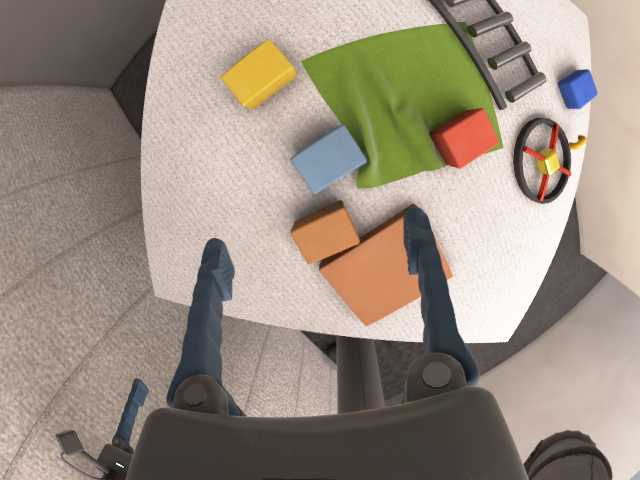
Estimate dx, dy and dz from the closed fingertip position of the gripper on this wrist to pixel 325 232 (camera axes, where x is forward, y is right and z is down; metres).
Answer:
(0.239, 0.013, -0.013)

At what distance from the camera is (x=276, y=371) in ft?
3.56

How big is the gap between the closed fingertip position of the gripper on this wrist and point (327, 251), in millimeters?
253

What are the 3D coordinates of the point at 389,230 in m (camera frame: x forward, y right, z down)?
(0.441, 0.124, -0.017)

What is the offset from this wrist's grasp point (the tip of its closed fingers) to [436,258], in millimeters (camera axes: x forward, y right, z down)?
(-61, 61, 8)

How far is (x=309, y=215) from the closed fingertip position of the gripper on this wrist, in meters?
0.28

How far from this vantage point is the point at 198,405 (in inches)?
2.43

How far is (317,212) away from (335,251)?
76 millimetres

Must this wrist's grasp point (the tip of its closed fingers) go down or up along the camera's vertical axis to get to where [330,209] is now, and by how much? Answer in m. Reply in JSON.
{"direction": "up", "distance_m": 0.052}

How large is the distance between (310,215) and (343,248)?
8.4cm

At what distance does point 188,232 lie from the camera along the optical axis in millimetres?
491

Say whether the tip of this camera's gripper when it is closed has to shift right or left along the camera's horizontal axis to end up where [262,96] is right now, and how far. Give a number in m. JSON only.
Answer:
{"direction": "left", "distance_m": 0.089}

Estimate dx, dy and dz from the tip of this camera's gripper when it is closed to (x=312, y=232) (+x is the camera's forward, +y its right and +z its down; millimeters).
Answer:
(239, -9, -13)

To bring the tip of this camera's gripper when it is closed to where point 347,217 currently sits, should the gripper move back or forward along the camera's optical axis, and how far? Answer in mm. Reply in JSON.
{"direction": "forward", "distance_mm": 229}

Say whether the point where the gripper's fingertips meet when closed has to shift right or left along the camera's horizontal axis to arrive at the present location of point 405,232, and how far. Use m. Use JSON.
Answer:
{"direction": "right", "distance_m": 0.062}

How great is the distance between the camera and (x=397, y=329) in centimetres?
56.8

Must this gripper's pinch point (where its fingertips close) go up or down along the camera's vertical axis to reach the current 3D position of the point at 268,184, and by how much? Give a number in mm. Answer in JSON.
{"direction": "up", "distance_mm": 102}

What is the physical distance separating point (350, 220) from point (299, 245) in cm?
9.5

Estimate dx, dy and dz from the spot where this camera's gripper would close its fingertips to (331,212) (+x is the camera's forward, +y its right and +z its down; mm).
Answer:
(228, 22, -45)

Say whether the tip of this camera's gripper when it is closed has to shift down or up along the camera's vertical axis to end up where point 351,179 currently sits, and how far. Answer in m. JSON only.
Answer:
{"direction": "up", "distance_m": 0.108}
